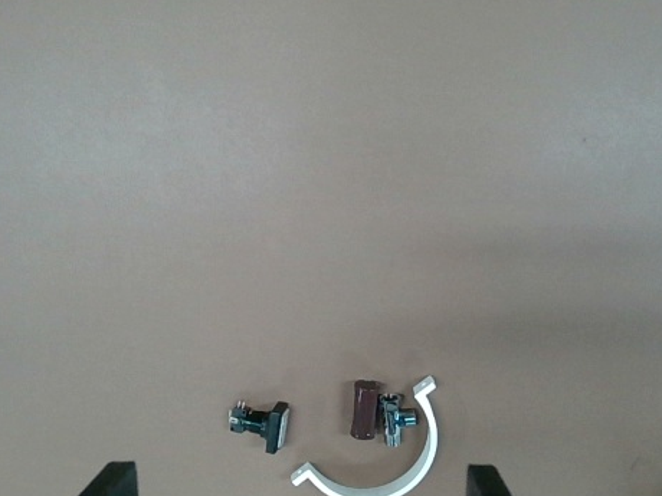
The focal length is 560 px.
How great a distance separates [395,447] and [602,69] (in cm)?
47.0

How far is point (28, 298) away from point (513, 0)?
60.6 cm

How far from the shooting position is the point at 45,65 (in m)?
0.587

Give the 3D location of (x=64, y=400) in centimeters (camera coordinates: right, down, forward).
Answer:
(-30.5, 17.5, 62.8)

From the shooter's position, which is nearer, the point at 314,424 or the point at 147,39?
the point at 147,39

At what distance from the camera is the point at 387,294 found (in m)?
0.614

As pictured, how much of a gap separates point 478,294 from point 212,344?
302mm

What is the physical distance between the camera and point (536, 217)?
1.984ft

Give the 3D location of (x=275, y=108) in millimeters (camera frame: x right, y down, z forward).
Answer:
(-58, -145, 592)

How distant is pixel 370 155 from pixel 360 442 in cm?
32.4

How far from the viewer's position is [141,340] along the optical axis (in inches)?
24.41

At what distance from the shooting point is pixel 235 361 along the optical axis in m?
0.623

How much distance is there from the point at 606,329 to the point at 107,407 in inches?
22.63

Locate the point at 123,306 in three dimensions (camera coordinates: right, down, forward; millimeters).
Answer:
(-230, 66, 616)

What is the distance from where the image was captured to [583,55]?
23.08 inches

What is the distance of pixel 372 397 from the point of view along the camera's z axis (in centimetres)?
60.8

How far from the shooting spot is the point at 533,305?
0.616 meters

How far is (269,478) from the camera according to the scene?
0.638 m

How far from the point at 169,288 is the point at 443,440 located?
35.8cm
